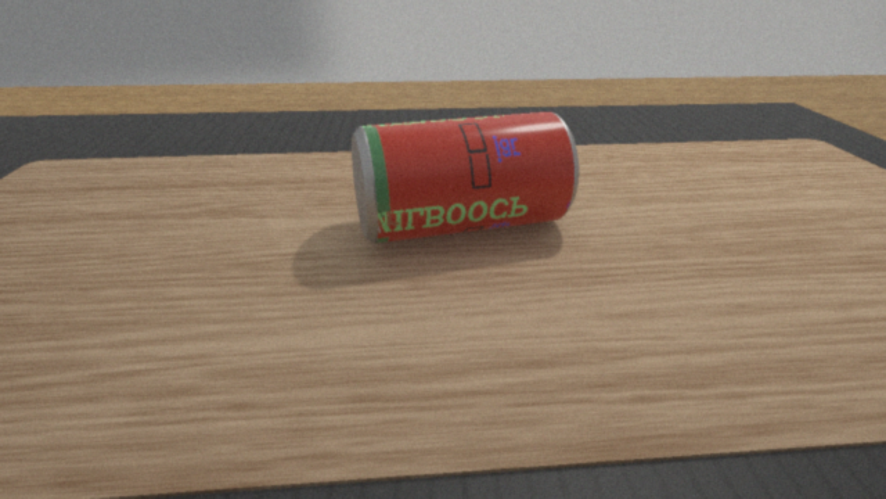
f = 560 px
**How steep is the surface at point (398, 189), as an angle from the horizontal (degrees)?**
74°

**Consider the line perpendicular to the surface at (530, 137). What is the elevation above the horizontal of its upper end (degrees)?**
54°

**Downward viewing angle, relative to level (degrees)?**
29°

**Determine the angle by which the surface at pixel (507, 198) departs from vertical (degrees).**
5°

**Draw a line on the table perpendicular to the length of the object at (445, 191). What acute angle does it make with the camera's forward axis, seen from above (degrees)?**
15°

